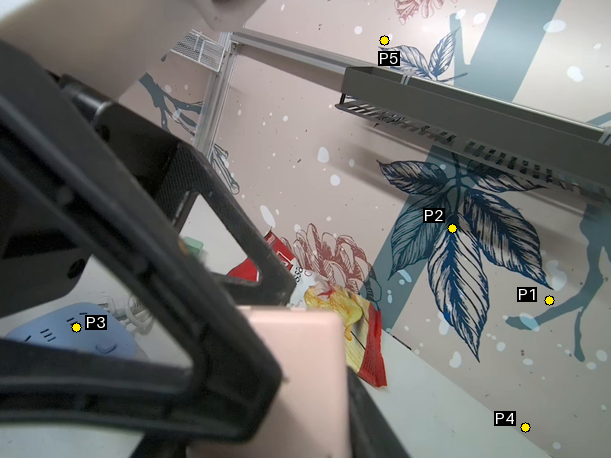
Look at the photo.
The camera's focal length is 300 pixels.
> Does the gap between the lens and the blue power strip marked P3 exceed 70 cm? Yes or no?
No
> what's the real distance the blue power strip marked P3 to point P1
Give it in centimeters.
67.0
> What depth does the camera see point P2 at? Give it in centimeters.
58.7
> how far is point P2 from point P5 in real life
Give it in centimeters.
36.8
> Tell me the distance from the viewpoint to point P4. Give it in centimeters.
56.3
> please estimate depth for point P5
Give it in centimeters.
60.3
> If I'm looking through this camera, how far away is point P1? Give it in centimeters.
53.6
